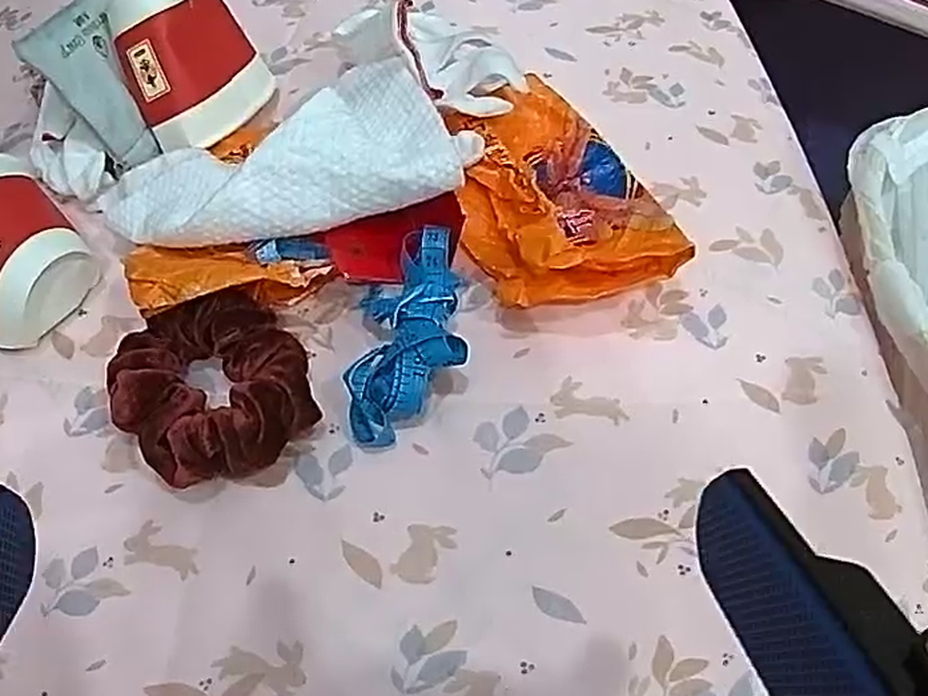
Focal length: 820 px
Is the brown scrunchie too wide to grasp if the fingers open to 0.03 m? Return JSON.
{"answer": true}

For the brown scrunchie to end up horizontally centred in the image, which way sideways does it need to move? Return JSON.
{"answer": "right"}

